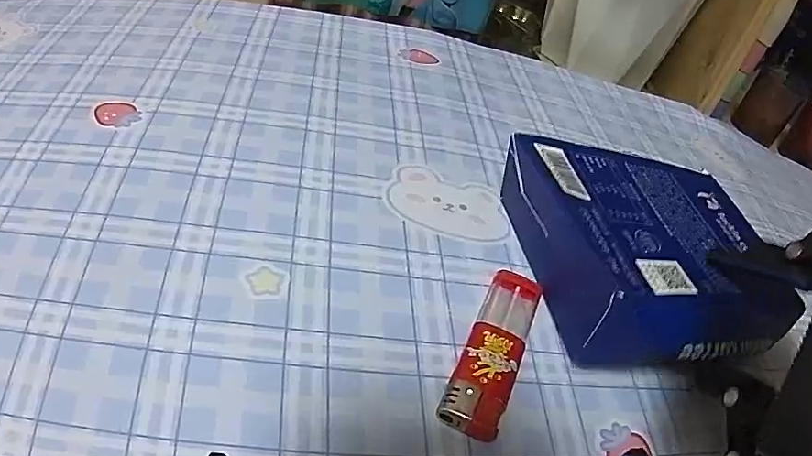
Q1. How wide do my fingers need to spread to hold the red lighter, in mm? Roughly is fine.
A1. Approx. 23 mm.

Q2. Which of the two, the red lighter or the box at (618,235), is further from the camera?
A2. The box.

